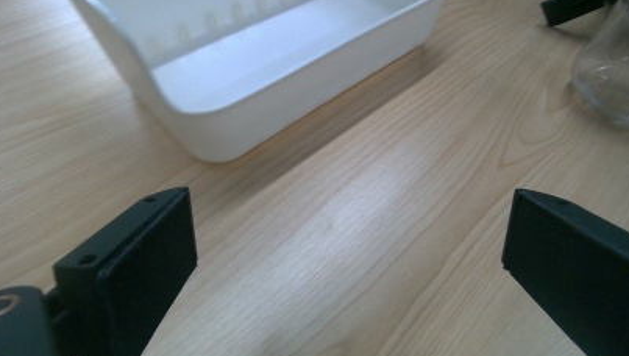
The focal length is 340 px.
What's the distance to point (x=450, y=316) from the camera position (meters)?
0.154 meters
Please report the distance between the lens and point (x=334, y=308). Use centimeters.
15.6 centimeters
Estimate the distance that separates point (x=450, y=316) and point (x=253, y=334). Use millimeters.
90 millimeters
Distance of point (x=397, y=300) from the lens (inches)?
6.2 inches
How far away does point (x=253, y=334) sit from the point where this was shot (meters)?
0.149 meters
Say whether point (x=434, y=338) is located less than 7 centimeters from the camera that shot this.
no
